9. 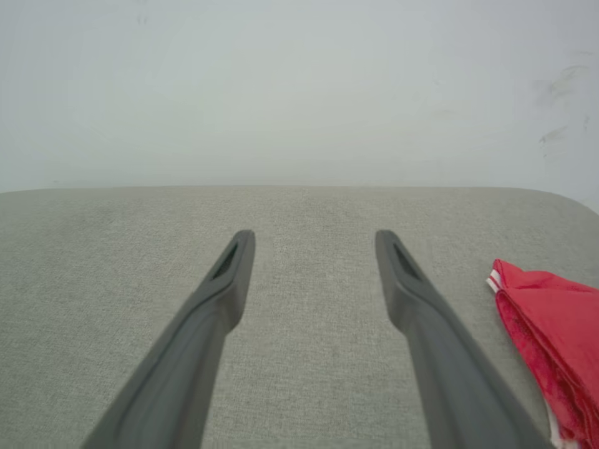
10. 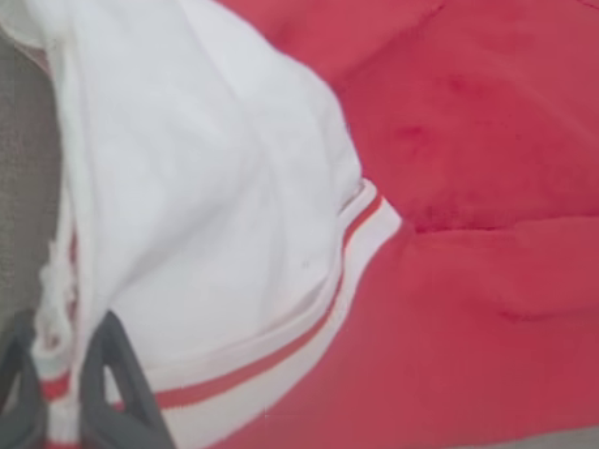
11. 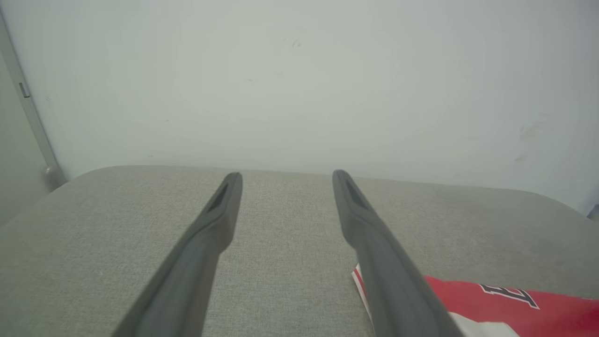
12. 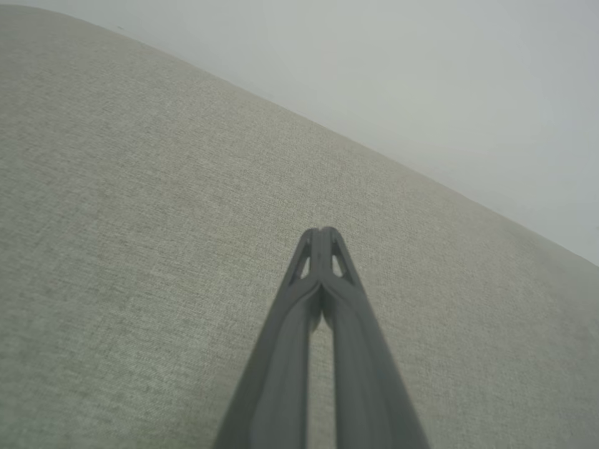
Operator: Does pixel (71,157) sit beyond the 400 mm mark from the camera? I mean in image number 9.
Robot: yes
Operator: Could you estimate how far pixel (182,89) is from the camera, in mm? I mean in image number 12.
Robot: ~343 mm
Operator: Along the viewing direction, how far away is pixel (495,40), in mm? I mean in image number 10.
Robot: ~352 mm
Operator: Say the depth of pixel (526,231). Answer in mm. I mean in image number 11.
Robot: ~382 mm
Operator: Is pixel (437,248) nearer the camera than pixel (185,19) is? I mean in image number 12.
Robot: yes
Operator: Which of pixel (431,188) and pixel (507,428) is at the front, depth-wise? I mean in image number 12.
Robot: pixel (507,428)
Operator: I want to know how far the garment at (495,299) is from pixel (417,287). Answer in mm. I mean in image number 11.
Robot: ~298 mm
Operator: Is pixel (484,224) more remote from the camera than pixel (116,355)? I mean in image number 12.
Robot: yes
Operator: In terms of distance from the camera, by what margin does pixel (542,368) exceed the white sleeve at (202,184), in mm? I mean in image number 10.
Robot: ~163 mm
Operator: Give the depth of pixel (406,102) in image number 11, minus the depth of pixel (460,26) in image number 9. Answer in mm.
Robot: 137 mm
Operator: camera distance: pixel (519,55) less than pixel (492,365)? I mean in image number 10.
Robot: no
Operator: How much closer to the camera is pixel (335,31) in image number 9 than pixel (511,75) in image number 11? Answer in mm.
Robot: 82 mm
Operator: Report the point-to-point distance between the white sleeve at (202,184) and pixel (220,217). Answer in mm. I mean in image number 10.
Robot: ~9 mm
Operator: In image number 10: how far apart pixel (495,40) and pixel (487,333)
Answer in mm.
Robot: ~155 mm
